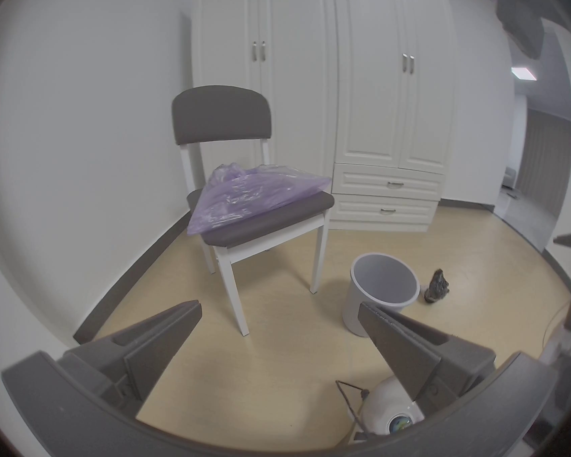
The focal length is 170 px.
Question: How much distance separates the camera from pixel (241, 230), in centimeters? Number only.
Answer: 34.5

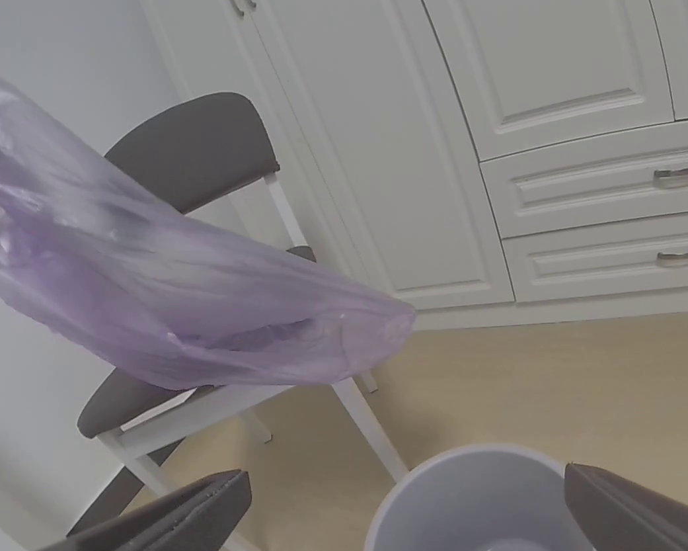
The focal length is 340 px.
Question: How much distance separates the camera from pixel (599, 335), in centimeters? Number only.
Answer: 65.4

